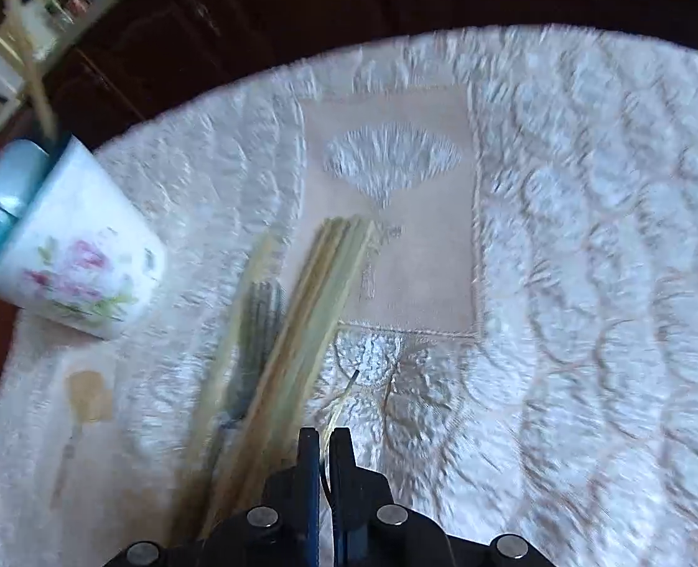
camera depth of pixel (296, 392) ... 15.2 centimetres.
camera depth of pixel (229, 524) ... 6.6 centimetres.
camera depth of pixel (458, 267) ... 15.7 centimetres.
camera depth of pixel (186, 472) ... 14.9 centimetres.
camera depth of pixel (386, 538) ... 6.7 centimetres.
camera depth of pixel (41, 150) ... 19.7 centimetres.
